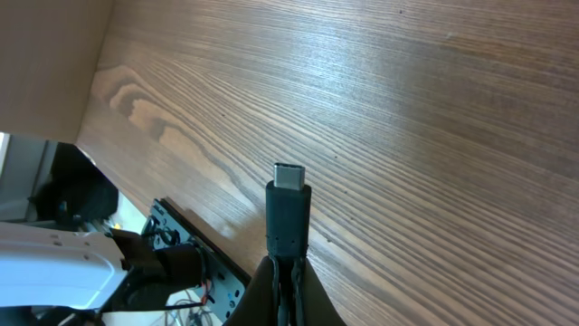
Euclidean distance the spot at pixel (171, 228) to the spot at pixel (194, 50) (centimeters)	30.3
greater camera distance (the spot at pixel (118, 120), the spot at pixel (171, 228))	spot at pixel (118, 120)
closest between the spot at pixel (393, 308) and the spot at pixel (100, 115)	spot at pixel (393, 308)
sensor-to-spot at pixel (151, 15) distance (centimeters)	58.7
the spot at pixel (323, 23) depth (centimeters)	37.5
